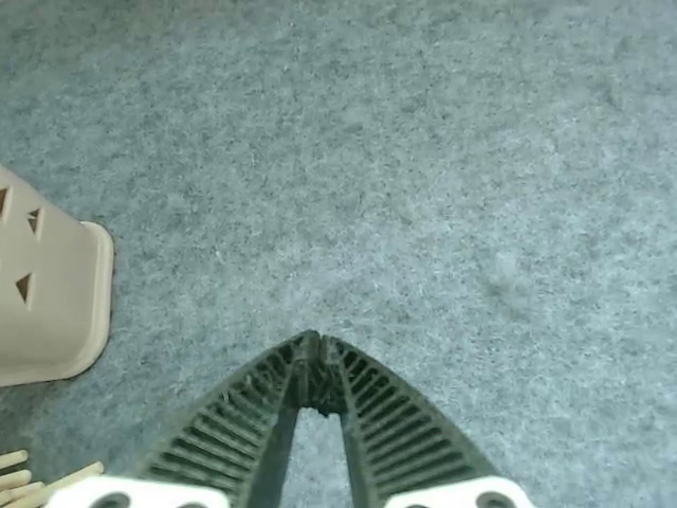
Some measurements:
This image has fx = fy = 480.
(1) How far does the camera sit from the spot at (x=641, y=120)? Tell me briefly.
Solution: Approximately 21.5 cm.
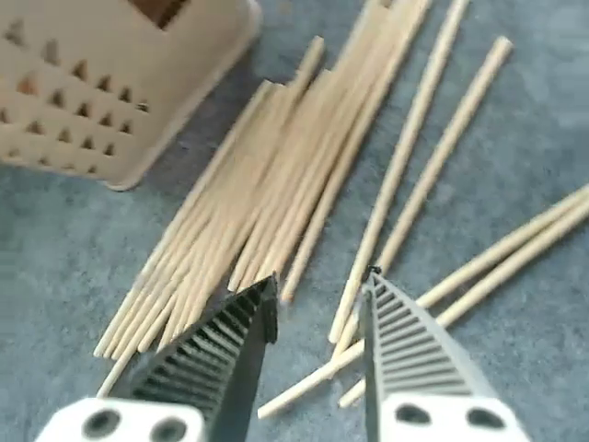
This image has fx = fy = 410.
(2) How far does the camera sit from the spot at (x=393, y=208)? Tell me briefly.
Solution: Approximately 21.0 cm.
